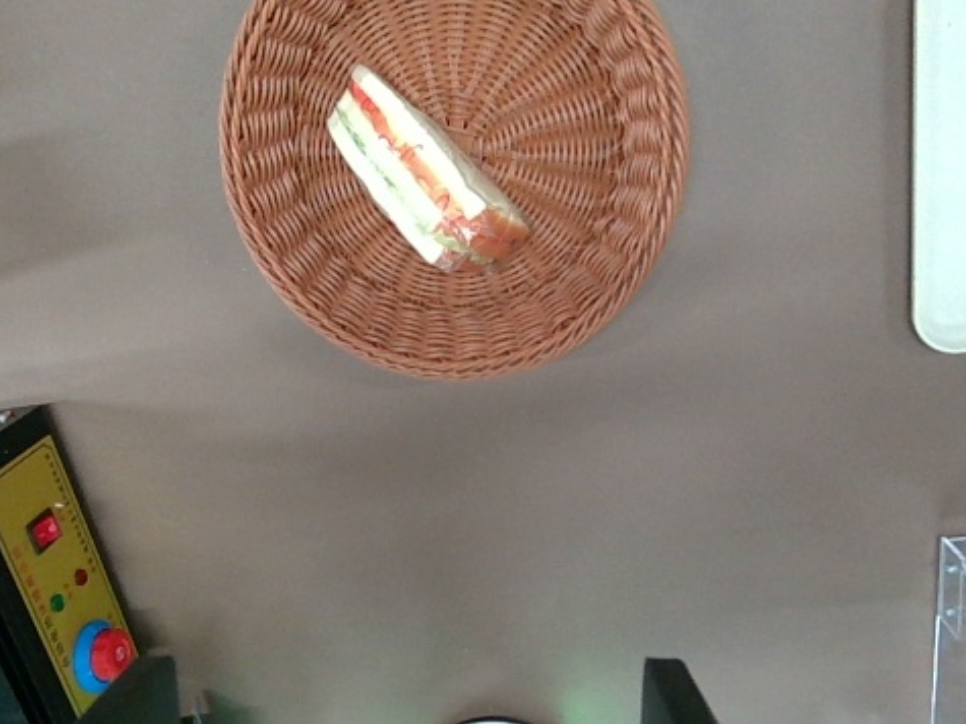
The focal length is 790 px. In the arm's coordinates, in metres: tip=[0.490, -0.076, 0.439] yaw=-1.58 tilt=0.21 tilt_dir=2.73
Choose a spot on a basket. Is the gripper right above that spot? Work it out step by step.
Basket: pixel (513, 29)
Where the gripper would land: (504, 279)
Error right in the picture: about 0.007 m
Error up in the picture: about 0.160 m
Picture right, in the arm's axes = (cos(yaw), sin(yaw)) = (cos(-1.58), sin(-1.58)) = (-0.009, -1.000)
Picture up, in the arm's axes = (-sin(yaw), cos(yaw)) = (1.000, -0.009)
Move = error right * picture right + error up * picture up = 0.007 * (-0.009, -1.000) + 0.160 * (1.000, -0.009) = (0.160, -0.008) m
New position = tip + move = (0.490, -0.076) + (0.160, -0.008) = (0.650, -0.084) m
Distance to move = sqrt(0.160^2 + (-0.008)^2) = 0.160 m
Lined up (within 0.02 m)? 0.160 >= 0.02, so no
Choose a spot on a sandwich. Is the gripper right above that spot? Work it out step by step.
Sandwich: pixel (450, 212)
Where the gripper would land: (504, 279)
Error right in the picture: about -0.025 m
Error up in the picture: about 0.059 m
Picture right, in the arm's axes = (cos(yaw), sin(yaw)) = (cos(-1.58), sin(-1.58)) = (-0.009, -1.000)
Picture up, in the arm's axes = (-sin(yaw), cos(yaw)) = (1.000, -0.009)
Move = error right * picture right + error up * picture up = -0.025 * (-0.009, -1.000) + 0.059 * (1.000, -0.009) = (0.059, 0.024) m
New position = tip + move = (0.490, -0.076) + (0.059, 0.024) = (0.549, -0.052) m
Distance to move = sqrt(0.059^2 + 0.024^2) = 0.064 m
Lined up (within 0.02 m)? 0.064 >= 0.02, so no
